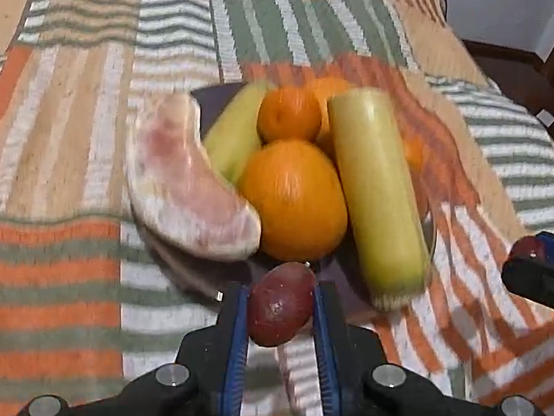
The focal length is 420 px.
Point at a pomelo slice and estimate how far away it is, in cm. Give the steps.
Position in the image: (177, 195)
Edge pixels: (134, 212), (213, 170)
Size in the image = √((213 − 134)² + (212 − 170)²) = 89 px
Physical size ≈ 4.3 cm
Depth = focal length × physical size ÷ size in the image = 420 × 4.3 ÷ 89 = 20.3 cm
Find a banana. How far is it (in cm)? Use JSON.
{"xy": [231, 143], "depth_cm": 23.2}
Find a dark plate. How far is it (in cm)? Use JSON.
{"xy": [204, 276], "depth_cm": 19.6}
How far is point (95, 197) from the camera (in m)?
0.222
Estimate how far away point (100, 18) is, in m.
0.355
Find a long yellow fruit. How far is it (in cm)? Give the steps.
Position in the image: (376, 180)
Edge pixels: (353, 89), (406, 304)
Size in the image = √((406 − 353)² + (304 − 89)²) = 221 px
Physical size ≈ 11.1 cm
Depth = focal length × physical size ÷ size in the image = 420 × 11.1 ÷ 221 = 21.1 cm
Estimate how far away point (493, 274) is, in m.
0.265
